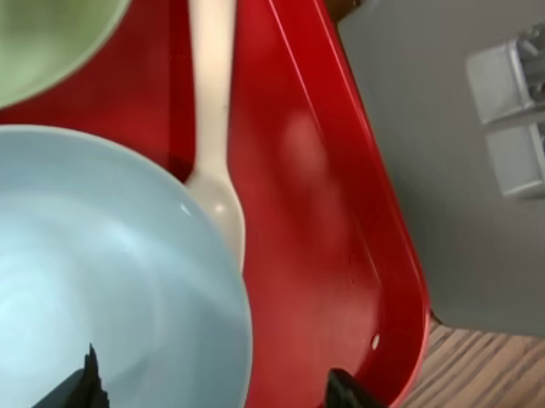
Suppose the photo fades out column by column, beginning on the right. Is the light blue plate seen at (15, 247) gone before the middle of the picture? no
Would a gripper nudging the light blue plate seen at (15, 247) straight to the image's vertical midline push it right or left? right
